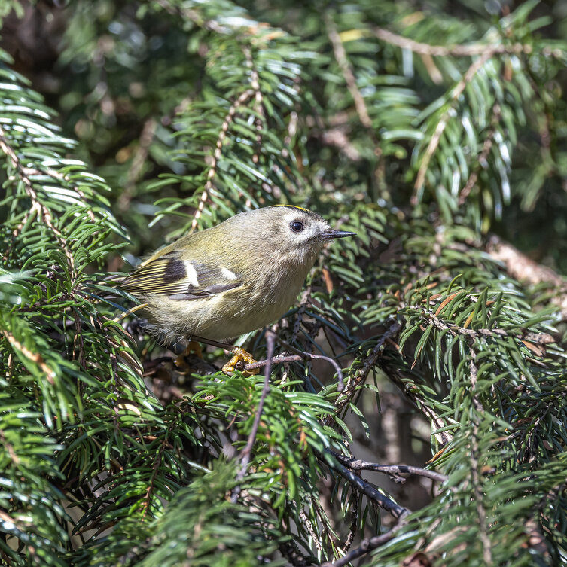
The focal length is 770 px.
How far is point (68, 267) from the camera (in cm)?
18.5
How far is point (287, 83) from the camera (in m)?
0.264
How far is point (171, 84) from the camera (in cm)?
30.6
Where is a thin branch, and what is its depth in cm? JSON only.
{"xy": [1, 139], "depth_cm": 22.0}
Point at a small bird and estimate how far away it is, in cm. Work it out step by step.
Pixel: (230, 275)
Endpoints: (143, 315), (351, 232)
Size in pixels = sqrt((351 - 143)**2 + (315 - 232)**2) = 224 px
Actual size ~ 7.7 cm
Depth = focal length * actual size / size in pixels = 770 * 7.7 / 224 = 26.5 cm
